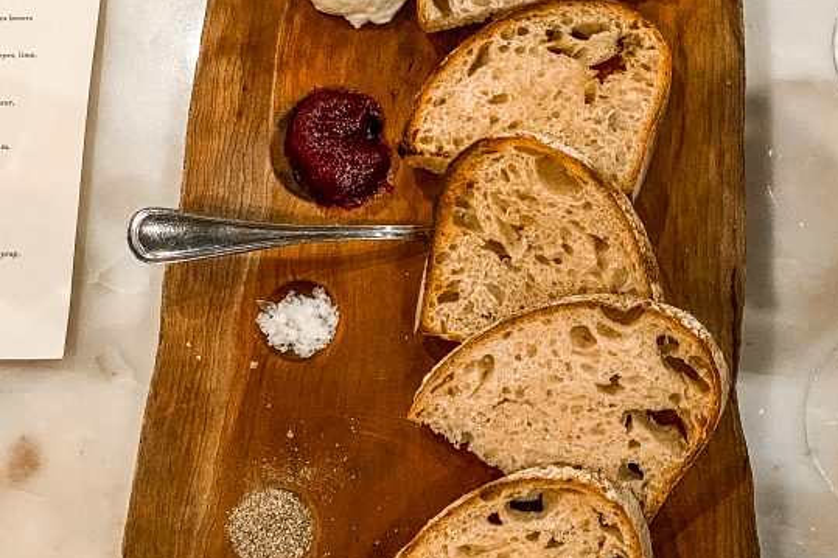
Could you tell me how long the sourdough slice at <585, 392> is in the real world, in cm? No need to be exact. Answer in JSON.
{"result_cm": 12}

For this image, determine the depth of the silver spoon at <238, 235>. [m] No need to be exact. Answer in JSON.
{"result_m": 0.64}

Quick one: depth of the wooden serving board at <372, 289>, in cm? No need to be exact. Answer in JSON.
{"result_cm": 65}

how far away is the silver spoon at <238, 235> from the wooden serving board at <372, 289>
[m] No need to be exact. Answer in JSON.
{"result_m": 0.06}

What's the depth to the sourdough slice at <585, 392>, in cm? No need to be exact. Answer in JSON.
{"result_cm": 61}

